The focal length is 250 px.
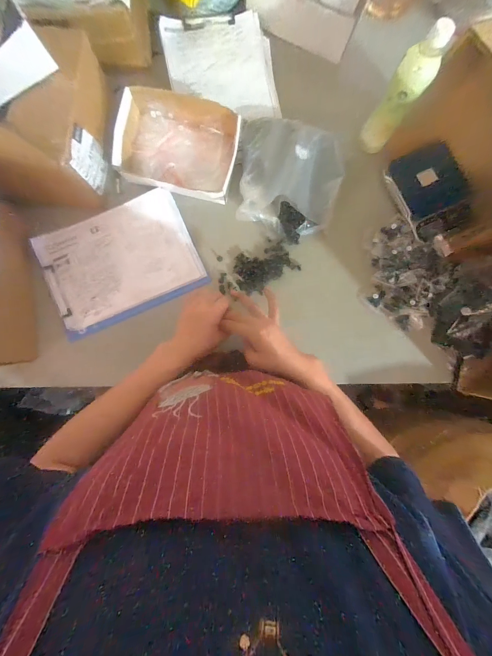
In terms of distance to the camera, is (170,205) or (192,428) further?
(170,205)

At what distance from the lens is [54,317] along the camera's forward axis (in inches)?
20.35

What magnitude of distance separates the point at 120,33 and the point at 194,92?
18.0 cm

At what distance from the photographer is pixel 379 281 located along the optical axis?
0.543 m

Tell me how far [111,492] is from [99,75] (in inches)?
26.67

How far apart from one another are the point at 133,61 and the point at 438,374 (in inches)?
38.29

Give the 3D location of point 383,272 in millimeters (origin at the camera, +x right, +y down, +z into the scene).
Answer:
(296, -120, 540)

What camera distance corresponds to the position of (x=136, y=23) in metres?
0.516

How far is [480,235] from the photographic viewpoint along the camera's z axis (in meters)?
0.502

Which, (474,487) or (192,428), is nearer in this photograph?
(192,428)

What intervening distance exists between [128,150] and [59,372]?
0.487m

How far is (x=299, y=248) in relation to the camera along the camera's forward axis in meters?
0.541

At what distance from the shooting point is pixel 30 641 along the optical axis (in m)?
0.133

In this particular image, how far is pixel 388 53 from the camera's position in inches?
26.08

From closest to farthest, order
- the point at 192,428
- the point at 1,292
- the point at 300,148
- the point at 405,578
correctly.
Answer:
the point at 405,578 → the point at 192,428 → the point at 1,292 → the point at 300,148

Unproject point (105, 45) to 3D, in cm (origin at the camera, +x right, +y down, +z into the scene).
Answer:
(-29.2, -58.9, 50.6)

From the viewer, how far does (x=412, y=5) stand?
0.599m

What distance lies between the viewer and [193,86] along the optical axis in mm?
543

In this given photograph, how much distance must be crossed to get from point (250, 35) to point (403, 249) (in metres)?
0.589

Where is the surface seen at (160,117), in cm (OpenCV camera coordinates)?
(-18.2, -44.8, 52.0)

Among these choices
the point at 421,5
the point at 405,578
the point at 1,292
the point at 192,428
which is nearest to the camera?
the point at 405,578

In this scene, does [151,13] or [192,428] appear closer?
[192,428]

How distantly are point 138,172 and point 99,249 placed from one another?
0.188 m
